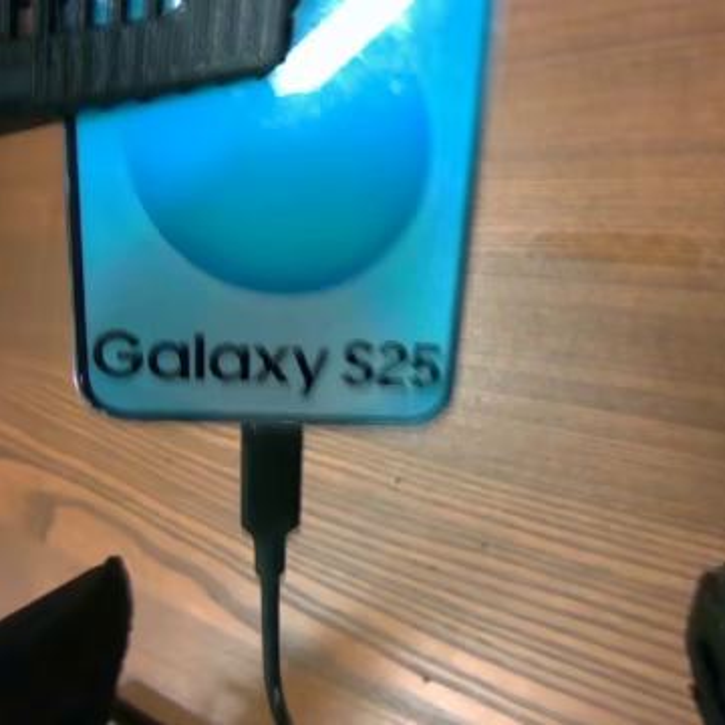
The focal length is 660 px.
Query: From the jaws, how far left or right is the phone? Use a full sentence.
Result: I need to move sideways to line up with the phone, and the move is 2.3 cm left.
Query: In the wrist image, what vertical offset does the phone have from the end effector's pointing axis? Use a full sentence.
Result: In the end effector's frame, the phone's up/down displacement from the approach line is 5.1 cm up.
Query: Ignoring left-right and up-down, how far ahead of the fingers along the approach axis is the phone? Use a full sentence.
Result: The along-axis distance from the fingertips to the phone works out to 3.9 cm.
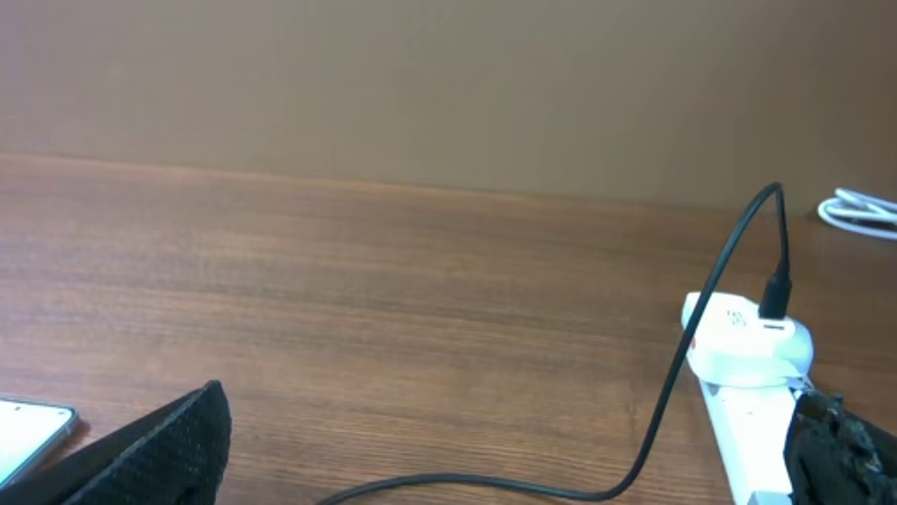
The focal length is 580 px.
Query: From the jaws, how far left or right is the phone? Use a full sentence.
Result: I need to move sideways to line up with the phone, and the move is 26.9 cm left.
Query: In the wrist image, what vertical offset does the phone have from the end effector's pointing axis? Use a full sentence.
Result: In the end effector's frame, the phone's up/down displacement from the approach line is 16.3 cm down.
Query: Ignoring left-right and up-down, how far ahead of the fingers along the approach axis is the phone? Use a full sentence.
Result: The along-axis distance from the fingertips to the phone works out to 15.2 cm.
